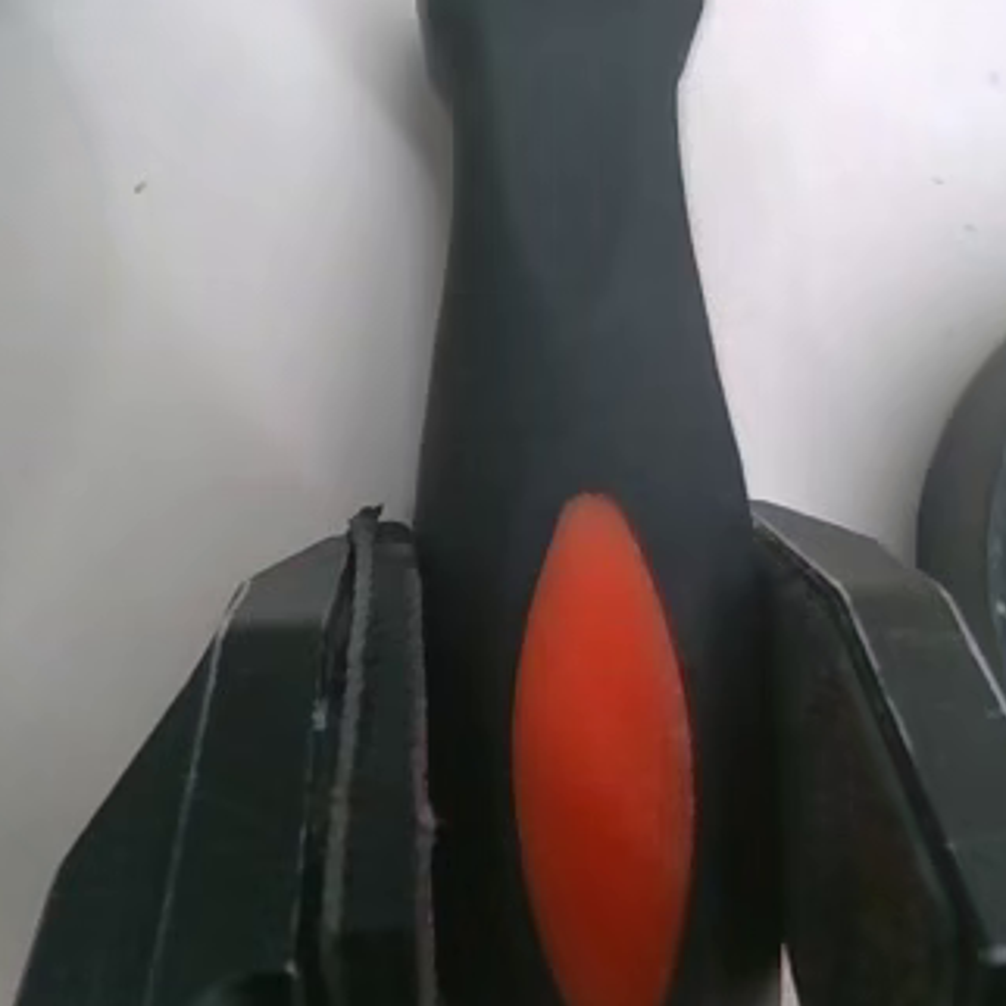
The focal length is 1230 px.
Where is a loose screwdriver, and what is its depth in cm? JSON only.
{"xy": [576, 704], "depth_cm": 7.7}
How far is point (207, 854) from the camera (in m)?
0.06
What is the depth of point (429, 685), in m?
0.08
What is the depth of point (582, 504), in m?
0.08
